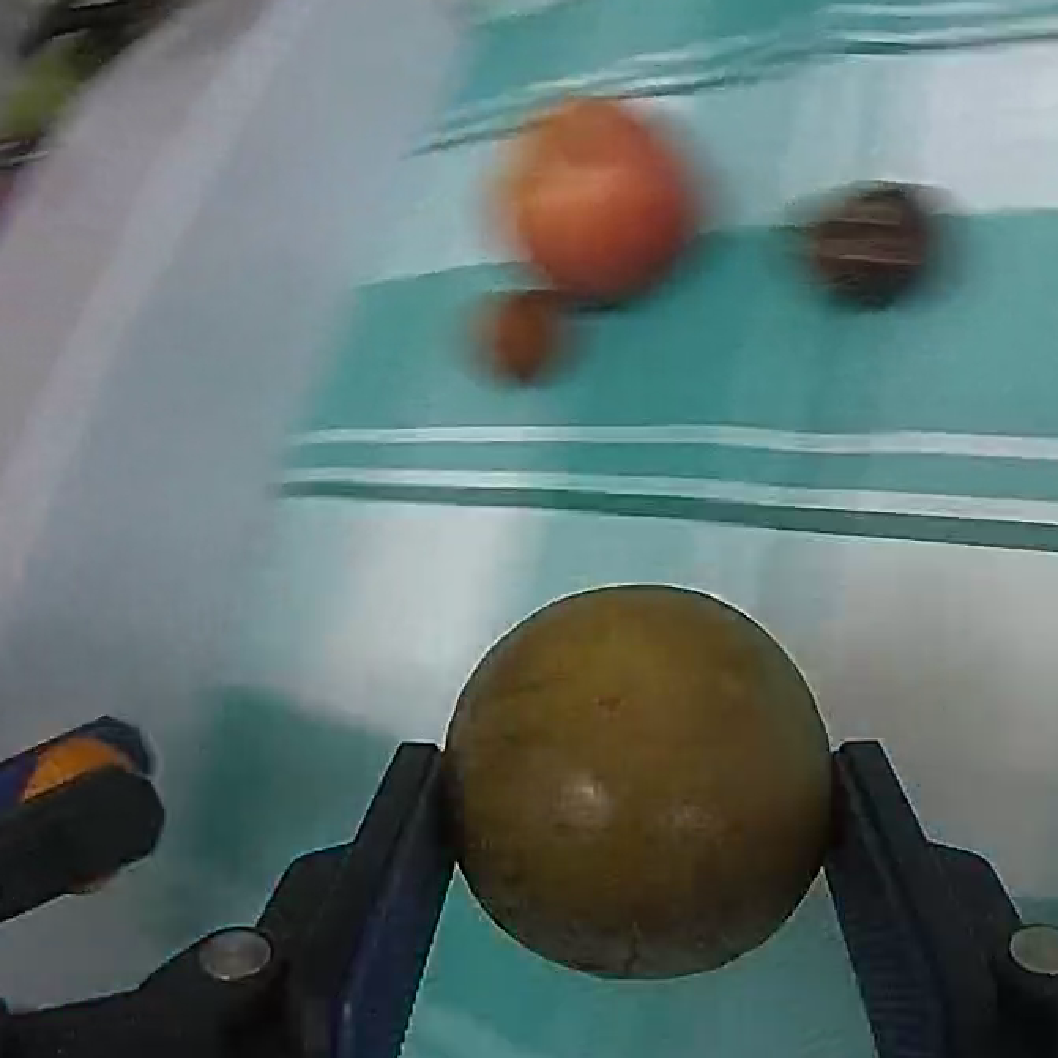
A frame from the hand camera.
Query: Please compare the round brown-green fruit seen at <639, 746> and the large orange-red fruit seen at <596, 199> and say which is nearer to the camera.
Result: the round brown-green fruit
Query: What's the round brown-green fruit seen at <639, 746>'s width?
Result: around 4.3 cm
